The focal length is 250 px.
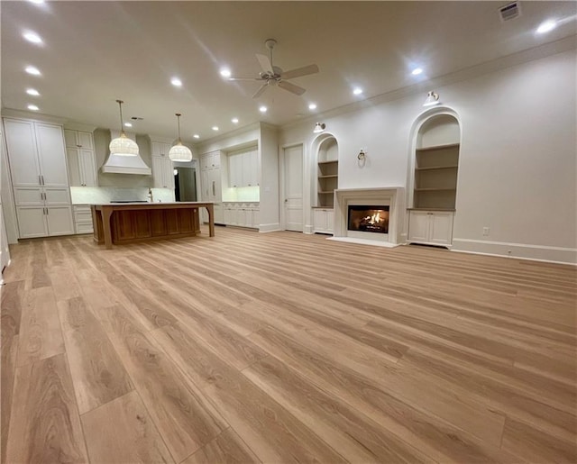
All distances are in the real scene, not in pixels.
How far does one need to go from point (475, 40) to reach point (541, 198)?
94.7 inches

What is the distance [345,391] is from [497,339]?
3.91 feet

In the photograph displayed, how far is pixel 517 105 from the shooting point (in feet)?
12.2

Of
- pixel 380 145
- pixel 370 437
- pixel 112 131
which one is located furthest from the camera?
pixel 112 131

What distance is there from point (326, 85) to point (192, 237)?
14.7 ft

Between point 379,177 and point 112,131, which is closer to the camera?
point 379,177

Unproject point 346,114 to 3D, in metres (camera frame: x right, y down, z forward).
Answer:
(1.35, -2.73, 5.73)

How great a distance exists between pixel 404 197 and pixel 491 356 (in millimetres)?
3954

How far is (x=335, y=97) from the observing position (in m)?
5.12

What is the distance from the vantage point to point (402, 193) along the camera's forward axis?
16.2 feet

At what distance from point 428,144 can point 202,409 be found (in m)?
5.54

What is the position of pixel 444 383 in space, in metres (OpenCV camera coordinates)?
(0.79, 0.77, 1.25)

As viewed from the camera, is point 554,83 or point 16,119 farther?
point 16,119

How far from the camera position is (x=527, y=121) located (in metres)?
3.64

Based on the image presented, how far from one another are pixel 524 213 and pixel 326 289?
3.51 metres

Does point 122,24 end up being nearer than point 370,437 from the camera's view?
No

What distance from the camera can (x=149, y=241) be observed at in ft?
17.9

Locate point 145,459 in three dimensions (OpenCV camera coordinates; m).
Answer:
(-0.51, 0.81, 0.87)

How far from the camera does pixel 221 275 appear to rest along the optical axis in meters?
3.01

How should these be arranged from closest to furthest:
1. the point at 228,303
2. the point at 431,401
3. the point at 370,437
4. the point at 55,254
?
the point at 370,437, the point at 431,401, the point at 228,303, the point at 55,254

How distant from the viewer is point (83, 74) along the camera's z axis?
4.01 meters

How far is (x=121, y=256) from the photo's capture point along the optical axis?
4.04 metres

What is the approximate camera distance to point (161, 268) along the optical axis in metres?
3.29
